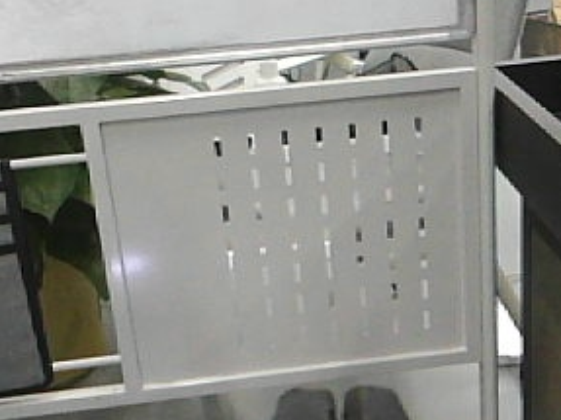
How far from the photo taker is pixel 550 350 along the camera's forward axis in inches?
45.48

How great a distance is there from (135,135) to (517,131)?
42.8cm

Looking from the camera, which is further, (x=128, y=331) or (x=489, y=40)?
(x=128, y=331)

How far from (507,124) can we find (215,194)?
347 mm

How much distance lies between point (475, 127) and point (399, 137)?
8.9 cm

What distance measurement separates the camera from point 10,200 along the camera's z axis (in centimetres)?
112.2

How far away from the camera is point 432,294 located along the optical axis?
1.205m

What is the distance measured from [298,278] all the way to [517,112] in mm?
339

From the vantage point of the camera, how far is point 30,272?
1.158m

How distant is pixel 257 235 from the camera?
45.96 inches

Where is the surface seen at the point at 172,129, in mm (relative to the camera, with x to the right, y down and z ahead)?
(-122, -92, 1115)

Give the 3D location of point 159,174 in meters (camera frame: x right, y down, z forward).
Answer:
(-0.140, -0.041, 1.134)

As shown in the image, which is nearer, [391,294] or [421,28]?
[421,28]

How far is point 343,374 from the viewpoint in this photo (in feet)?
4.031

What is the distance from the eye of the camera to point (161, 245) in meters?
1.167

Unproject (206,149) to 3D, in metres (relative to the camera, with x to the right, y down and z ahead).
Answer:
(-0.086, -0.070, 1.126)

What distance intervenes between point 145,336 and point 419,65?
1.548ft

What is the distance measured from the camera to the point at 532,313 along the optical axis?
120.9 centimetres

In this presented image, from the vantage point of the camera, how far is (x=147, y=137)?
1.117 m

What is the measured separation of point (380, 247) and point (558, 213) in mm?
290
